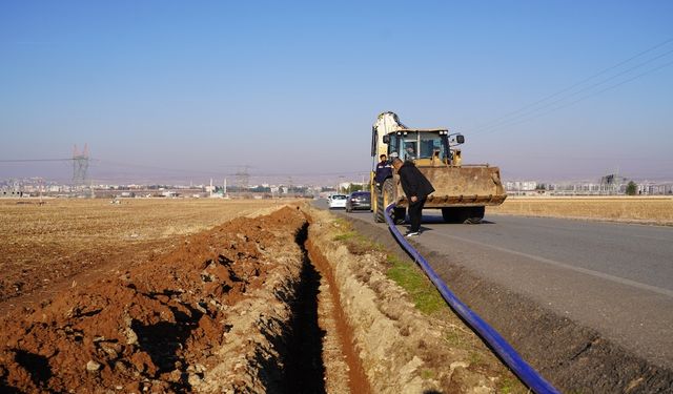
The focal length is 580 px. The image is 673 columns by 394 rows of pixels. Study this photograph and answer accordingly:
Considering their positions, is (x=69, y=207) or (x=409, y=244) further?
(x=69, y=207)

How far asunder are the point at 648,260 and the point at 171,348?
772cm

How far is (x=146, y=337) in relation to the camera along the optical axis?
19.2ft

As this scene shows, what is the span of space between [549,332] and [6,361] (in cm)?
459

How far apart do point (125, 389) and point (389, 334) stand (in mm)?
3427

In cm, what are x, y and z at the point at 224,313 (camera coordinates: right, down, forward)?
(-149, 155, 771)

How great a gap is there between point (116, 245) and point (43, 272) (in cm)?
648

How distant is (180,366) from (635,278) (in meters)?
5.94

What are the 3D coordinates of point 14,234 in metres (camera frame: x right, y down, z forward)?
(-12.05, 1.42, 21.75)

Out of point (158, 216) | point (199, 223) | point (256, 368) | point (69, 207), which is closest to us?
point (256, 368)

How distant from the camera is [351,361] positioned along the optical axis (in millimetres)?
7895

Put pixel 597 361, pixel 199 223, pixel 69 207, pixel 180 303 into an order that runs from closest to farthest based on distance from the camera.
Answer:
pixel 597 361
pixel 180 303
pixel 199 223
pixel 69 207

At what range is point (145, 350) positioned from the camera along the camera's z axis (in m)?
5.59

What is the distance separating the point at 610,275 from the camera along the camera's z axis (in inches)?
316

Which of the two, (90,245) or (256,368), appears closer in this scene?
(256,368)

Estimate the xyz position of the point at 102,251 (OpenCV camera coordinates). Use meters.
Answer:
(-6.64, 1.55, 16.50)

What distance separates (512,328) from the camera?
605 cm

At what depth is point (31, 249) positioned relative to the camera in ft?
54.4

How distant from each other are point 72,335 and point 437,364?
3328 millimetres

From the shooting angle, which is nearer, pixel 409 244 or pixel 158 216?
pixel 409 244

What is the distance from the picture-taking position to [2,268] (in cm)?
1259

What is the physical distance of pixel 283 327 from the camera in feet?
26.4

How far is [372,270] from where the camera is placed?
10.4 meters
